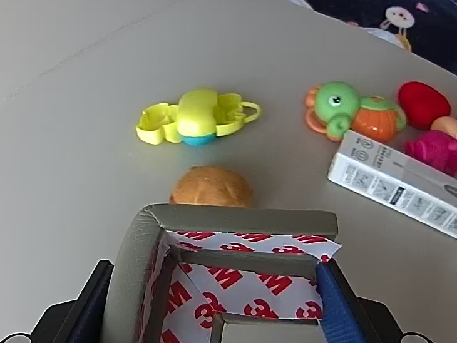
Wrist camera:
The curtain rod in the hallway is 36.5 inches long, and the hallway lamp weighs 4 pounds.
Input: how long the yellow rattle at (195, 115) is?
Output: 7.7 centimeters.
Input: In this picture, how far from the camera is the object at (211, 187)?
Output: 20.9 centimeters.
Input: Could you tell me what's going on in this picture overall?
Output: Several colourful plastic toys and a white box are spread over a plain pale surface, with a dark patterned cloth in the top corner. In the foreground, a grey padded piece with red-and-white 3M backing sits at the gripper.
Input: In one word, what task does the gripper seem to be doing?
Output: Grasping
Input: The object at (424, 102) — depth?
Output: 27.7 centimeters.
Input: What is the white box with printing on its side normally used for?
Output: A box like that is normally used for packaging and holding a product.
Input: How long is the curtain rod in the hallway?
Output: The curtain rod in the hallway is 36.5 inches long.
